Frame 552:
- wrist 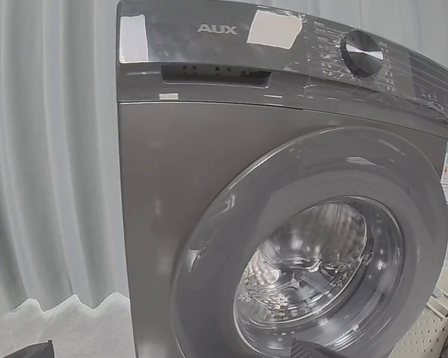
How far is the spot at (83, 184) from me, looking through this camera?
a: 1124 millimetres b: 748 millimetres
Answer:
b
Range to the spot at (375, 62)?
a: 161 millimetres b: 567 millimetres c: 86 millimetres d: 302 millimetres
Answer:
d
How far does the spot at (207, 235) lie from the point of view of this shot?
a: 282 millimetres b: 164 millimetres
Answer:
a
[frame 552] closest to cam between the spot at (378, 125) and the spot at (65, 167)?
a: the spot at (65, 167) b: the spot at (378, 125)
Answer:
b
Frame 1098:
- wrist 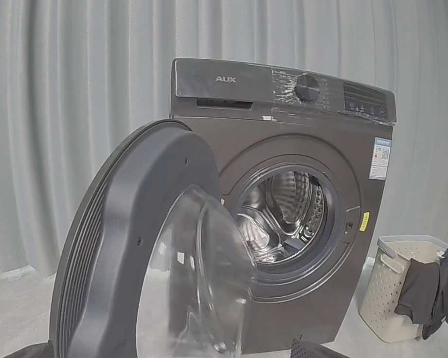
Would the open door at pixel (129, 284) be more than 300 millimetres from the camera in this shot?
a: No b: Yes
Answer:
a
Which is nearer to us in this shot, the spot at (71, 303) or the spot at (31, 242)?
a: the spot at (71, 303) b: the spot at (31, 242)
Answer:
a
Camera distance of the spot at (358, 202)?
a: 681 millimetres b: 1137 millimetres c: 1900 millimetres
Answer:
a
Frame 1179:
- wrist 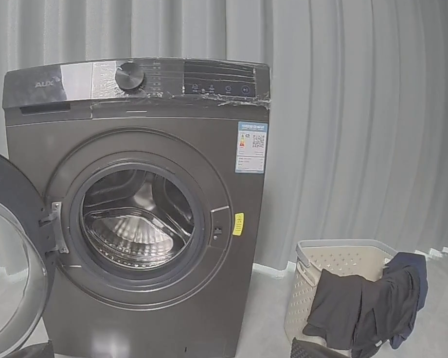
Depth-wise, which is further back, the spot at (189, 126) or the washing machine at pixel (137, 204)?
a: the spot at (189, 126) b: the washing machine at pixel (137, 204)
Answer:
b
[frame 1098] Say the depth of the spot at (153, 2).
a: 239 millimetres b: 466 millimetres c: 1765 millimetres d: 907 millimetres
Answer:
d
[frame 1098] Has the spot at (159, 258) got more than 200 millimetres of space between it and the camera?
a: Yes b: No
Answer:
a
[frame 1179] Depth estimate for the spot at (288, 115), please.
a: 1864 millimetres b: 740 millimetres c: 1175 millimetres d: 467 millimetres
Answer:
c
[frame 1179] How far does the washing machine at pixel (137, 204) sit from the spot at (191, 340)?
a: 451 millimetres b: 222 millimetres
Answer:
a
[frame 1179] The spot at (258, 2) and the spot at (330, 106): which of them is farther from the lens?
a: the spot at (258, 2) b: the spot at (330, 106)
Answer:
b
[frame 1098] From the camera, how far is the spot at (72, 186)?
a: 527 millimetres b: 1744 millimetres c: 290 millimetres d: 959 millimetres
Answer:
d
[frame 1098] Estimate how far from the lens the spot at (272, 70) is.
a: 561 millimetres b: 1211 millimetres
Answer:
a
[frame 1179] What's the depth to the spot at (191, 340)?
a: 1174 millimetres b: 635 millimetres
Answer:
b
